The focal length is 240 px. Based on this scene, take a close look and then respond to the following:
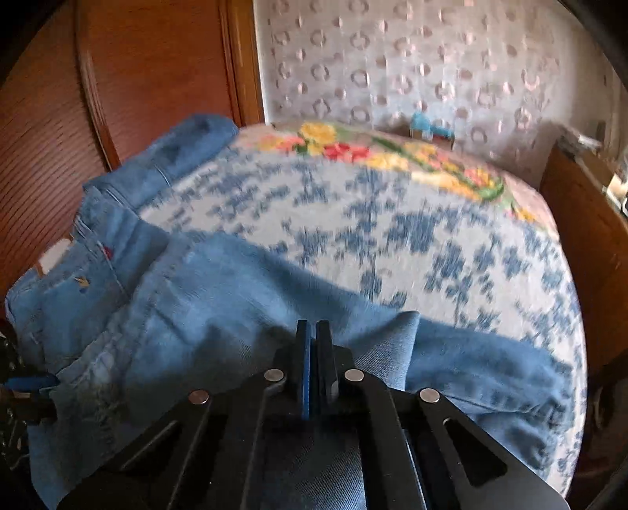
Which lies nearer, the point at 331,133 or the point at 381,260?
the point at 381,260

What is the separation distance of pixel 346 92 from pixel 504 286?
1.852m

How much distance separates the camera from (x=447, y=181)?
79.1cm

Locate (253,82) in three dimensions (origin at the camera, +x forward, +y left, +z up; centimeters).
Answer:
(154.7, 46.1, 157.9)

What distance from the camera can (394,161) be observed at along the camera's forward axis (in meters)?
0.872

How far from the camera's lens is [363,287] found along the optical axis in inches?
9.53

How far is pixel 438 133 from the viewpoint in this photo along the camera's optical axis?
4.318 ft

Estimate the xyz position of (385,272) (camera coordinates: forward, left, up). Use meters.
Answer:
(0.256, -0.082, 0.001)

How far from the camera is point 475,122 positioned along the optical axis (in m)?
1.201

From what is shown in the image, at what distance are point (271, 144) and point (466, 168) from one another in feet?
2.928

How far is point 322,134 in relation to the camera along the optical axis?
3.453 feet

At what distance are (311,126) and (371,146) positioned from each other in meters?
0.365

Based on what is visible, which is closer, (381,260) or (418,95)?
(381,260)

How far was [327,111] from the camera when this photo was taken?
165.7cm

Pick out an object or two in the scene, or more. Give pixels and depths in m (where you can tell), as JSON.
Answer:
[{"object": "folded leg", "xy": [236, 298]}, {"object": "blue floral cover", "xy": [393, 220], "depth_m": 0.308}]

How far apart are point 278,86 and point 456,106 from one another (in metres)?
1.409

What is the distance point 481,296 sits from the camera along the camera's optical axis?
0.750 ft
